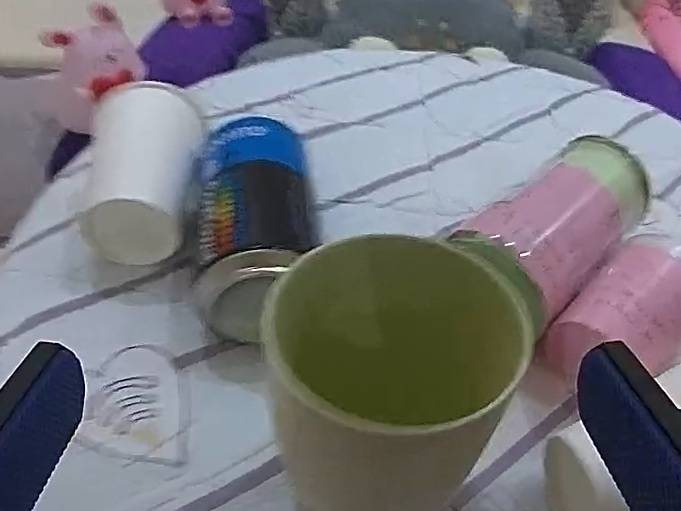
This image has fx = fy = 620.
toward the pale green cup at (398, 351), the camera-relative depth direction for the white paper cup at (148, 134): closer
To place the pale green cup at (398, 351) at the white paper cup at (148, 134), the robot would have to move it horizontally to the left in the image.
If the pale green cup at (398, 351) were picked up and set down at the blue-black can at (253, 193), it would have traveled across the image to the left.
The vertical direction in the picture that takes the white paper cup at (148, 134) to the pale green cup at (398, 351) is down.
